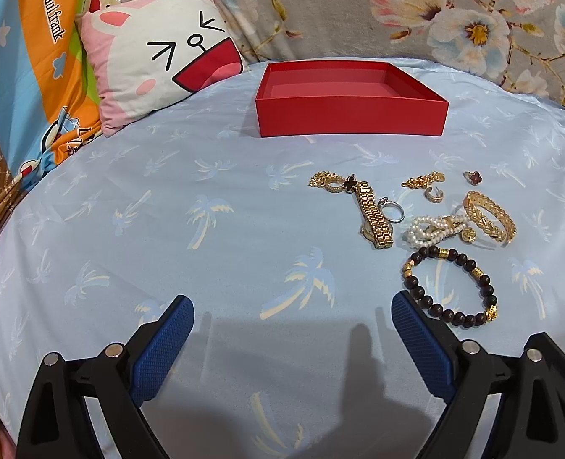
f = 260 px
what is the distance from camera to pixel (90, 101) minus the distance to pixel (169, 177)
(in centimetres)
~14.5 cm
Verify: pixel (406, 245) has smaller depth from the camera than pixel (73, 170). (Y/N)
Y
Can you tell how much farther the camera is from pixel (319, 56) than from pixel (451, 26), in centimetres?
~18.3 cm
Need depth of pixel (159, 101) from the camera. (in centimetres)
~42.6 cm
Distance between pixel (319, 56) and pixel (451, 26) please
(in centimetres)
~34.4 cm
